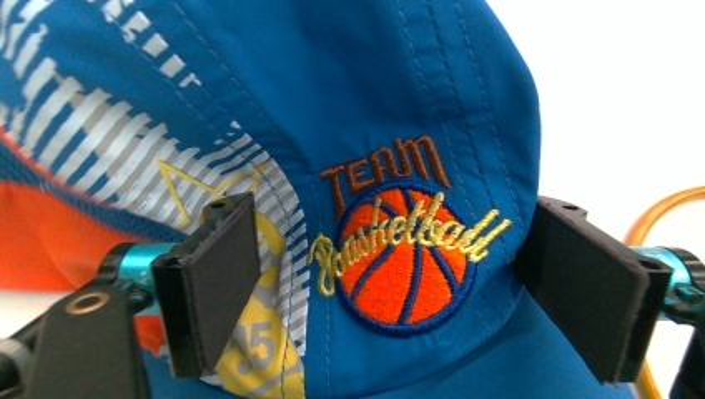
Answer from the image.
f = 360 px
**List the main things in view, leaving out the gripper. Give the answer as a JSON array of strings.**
["blue cap with an embroidered patch", "orange item at the left", "orange-brown curved item at the right"]

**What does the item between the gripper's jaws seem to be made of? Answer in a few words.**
Stitched fabric

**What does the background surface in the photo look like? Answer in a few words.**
A plain white surface

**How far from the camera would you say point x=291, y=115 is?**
9.6 cm.

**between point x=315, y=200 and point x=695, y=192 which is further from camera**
Point x=695, y=192.

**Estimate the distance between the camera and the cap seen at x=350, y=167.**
10.2 cm.

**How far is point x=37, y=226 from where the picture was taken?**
10.3 cm.

